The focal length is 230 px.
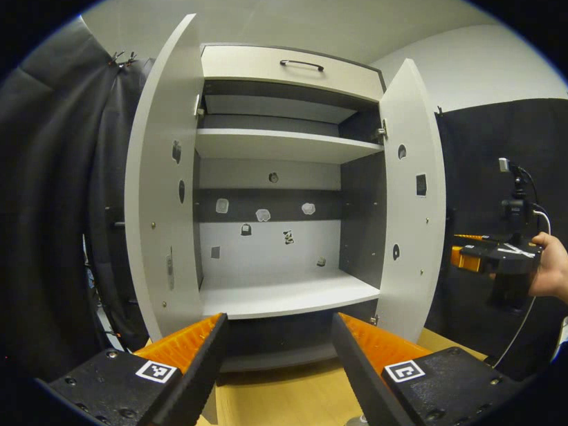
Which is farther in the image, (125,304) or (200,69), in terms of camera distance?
(125,304)

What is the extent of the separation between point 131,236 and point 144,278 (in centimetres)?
4.1

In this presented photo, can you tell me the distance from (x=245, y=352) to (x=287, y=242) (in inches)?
16.69

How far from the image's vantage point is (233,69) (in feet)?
1.320

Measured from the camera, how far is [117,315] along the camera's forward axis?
590 millimetres

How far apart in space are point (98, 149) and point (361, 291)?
3.318 ft

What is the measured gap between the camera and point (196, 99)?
361 millimetres

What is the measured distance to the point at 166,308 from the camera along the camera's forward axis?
189mm

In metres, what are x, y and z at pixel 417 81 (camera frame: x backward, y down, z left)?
(-0.335, -0.331, -0.293)

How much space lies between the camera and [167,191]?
0.775 feet

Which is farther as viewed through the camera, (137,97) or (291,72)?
(137,97)

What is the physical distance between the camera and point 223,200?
0.674 meters

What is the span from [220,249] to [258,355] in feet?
1.267

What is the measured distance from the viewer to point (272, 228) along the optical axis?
28.32 inches

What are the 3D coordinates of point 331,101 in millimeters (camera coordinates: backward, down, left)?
(-547, -362, -136)

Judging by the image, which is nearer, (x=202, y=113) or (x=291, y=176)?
(x=202, y=113)

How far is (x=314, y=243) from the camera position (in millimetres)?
762
